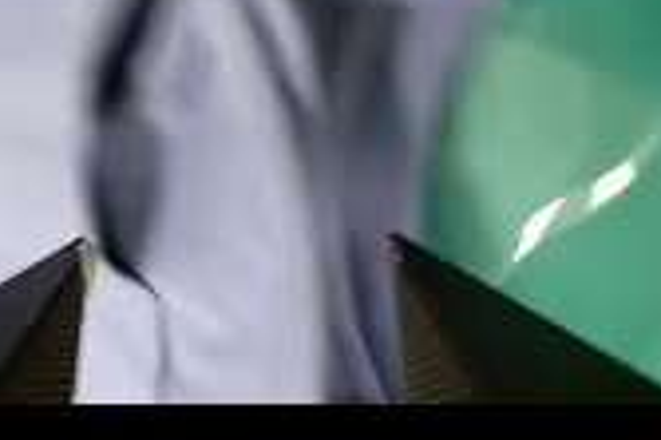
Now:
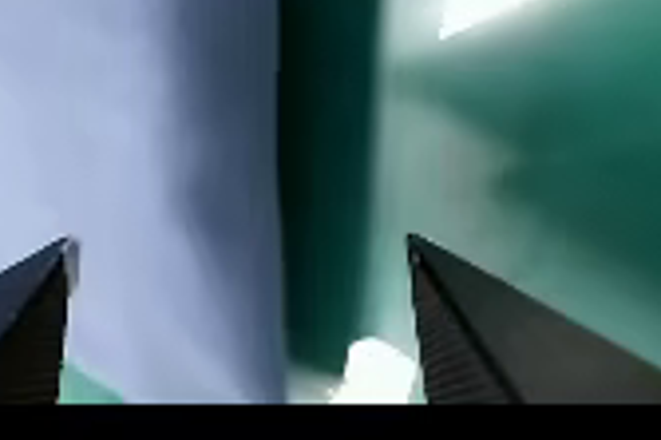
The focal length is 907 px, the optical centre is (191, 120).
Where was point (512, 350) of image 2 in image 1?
on the gripper
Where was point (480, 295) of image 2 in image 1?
on the gripper
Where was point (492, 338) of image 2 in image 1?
on the gripper
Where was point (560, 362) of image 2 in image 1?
on the gripper
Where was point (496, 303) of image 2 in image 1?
on the gripper
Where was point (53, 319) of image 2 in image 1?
on the gripper
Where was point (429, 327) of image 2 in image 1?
on the gripper
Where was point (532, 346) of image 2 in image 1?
on the gripper
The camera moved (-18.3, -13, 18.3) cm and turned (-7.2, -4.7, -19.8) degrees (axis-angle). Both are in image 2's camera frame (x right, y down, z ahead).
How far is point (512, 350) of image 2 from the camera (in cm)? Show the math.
Same point in image 1: it moves with the camera, so can't triangulate
Depth: about 12.5 cm
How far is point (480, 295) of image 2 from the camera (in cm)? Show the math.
Same point in image 1: it moves with the camera, so can't triangulate
Depth: about 14.1 cm
